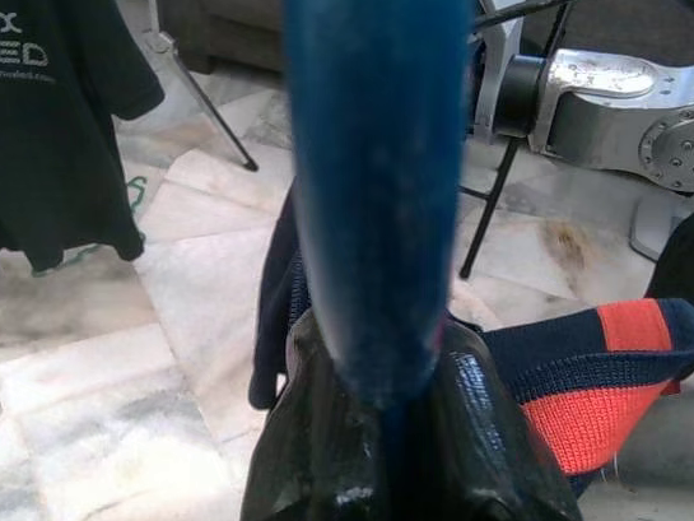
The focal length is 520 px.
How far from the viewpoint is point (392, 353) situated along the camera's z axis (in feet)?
0.204

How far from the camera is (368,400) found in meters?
0.065

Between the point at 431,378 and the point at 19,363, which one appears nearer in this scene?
the point at 431,378

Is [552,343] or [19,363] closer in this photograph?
[552,343]

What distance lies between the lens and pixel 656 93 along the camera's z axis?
0.906 ft

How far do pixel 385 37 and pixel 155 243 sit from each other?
1.235 metres

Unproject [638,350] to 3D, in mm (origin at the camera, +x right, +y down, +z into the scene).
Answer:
(59, 18, 105)

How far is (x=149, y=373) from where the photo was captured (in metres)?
0.986

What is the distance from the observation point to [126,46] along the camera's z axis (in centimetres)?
76.6

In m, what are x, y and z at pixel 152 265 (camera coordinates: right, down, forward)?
(-0.443, 0.012, 1.161)

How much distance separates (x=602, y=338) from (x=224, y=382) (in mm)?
948

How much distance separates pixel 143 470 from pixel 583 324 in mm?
928

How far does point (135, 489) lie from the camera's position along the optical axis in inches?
33.50

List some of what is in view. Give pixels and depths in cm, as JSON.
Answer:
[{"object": "blue bar", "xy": [372, 176], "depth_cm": 6.2}]

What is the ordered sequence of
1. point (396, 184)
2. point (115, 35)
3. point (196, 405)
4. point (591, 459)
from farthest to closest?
point (196, 405)
point (115, 35)
point (591, 459)
point (396, 184)

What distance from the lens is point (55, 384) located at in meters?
0.962

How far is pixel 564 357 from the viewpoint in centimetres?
10.7

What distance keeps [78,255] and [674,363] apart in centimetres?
126.1
